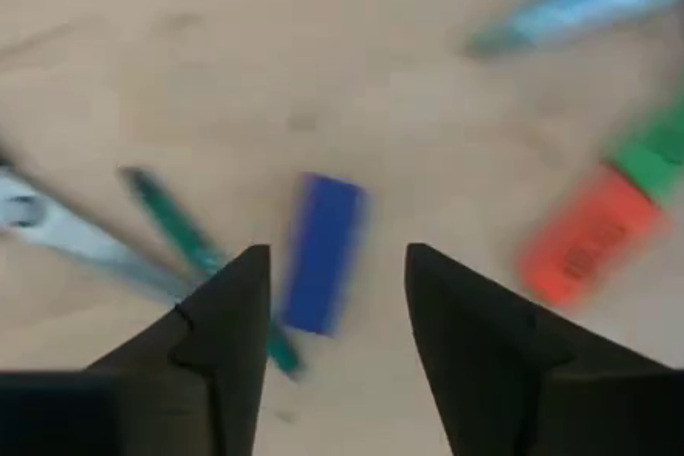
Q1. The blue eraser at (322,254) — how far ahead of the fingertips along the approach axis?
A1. 4.8 centimetres

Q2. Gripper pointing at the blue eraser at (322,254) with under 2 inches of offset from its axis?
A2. Yes

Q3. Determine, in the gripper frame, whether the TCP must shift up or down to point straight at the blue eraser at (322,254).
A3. Down

